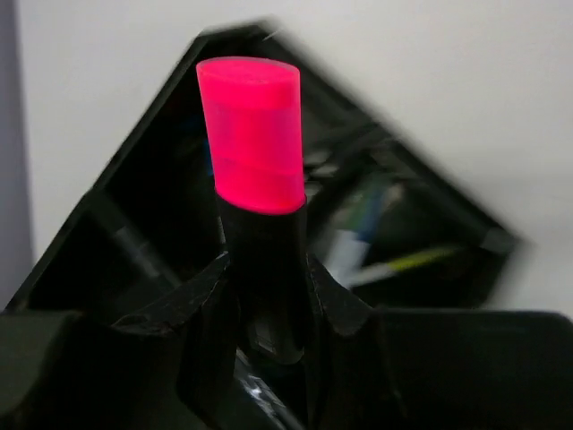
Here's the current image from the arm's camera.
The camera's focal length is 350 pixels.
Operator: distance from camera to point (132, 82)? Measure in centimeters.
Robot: 34.0 centimeters
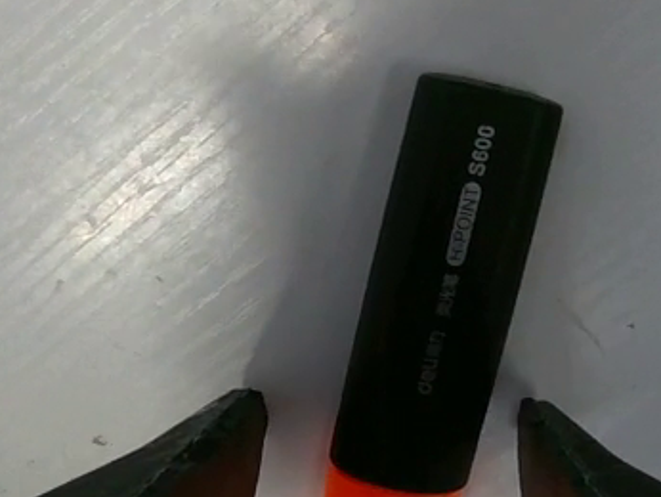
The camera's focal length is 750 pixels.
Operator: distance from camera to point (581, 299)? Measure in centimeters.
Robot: 13.6 centimeters
